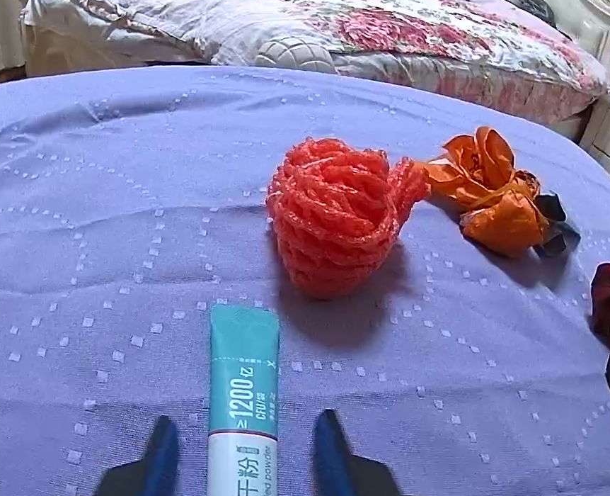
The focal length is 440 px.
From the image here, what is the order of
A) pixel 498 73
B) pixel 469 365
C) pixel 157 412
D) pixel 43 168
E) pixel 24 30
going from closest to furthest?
1. pixel 157 412
2. pixel 469 365
3. pixel 43 168
4. pixel 498 73
5. pixel 24 30

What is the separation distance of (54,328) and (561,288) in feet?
0.774

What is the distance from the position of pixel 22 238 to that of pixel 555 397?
239 millimetres

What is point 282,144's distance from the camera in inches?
10.24

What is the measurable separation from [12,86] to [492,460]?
0.447 m

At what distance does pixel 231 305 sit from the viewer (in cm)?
14.9

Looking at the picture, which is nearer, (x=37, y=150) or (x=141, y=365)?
(x=141, y=365)

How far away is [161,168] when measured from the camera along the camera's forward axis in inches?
8.77

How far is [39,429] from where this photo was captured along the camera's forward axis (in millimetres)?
106

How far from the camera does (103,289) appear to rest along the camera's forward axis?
152mm

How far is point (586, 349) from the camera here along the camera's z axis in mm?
172

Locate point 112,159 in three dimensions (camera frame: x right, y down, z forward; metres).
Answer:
(-0.107, -0.054, 0.226)

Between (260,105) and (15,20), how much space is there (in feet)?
8.505

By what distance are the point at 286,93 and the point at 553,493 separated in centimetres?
30.3

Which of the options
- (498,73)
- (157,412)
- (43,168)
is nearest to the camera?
(157,412)

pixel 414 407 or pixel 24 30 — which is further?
pixel 24 30

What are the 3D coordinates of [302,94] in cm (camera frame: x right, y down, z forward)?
(0.1, -11.9, 32.4)

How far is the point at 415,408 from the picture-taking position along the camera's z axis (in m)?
0.135

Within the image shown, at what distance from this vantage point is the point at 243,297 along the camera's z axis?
16.1 cm

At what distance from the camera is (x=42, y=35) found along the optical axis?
135.5cm

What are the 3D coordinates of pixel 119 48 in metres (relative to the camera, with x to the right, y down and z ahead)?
(-0.324, -0.384, 0.695)

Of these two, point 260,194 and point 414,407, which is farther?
point 260,194

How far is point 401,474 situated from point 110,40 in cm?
85.5
